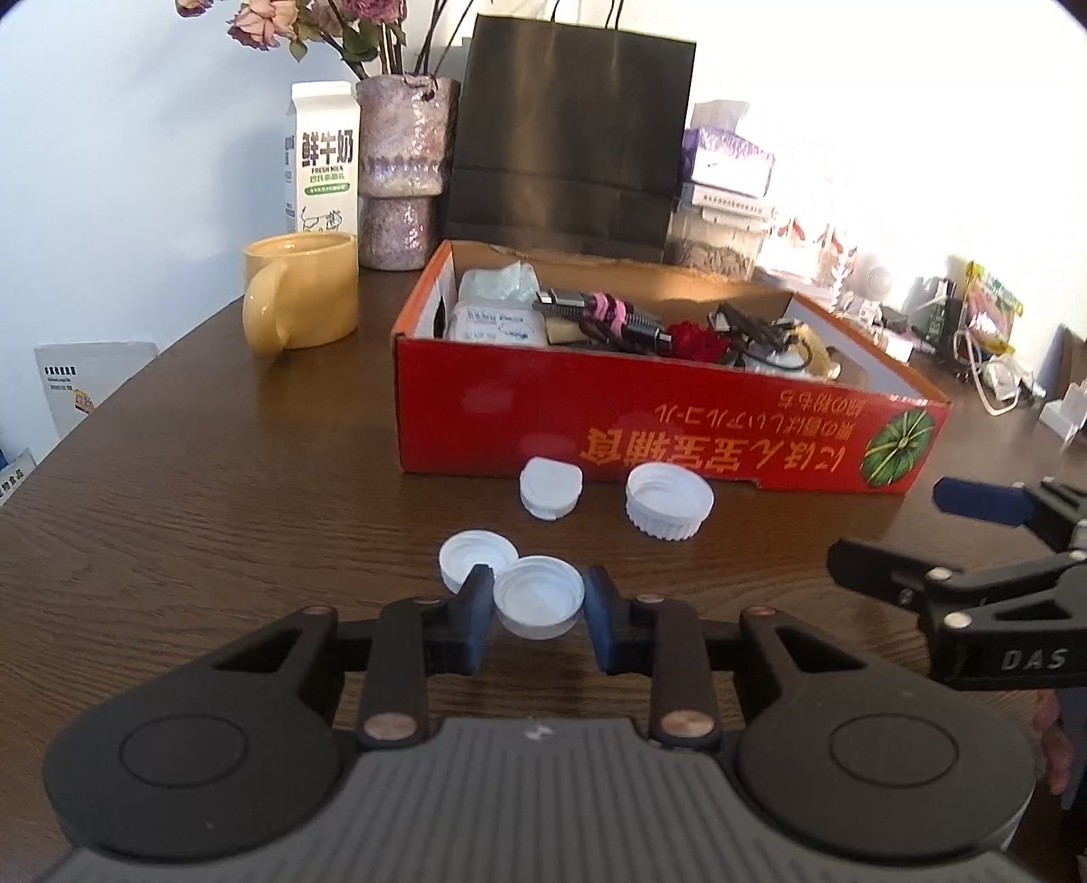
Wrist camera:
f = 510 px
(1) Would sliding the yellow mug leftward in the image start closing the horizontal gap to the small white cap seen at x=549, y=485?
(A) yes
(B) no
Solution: B
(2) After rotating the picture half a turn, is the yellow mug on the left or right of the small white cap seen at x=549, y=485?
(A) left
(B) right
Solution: B
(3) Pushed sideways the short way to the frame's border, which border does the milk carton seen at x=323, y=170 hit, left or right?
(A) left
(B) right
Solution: A
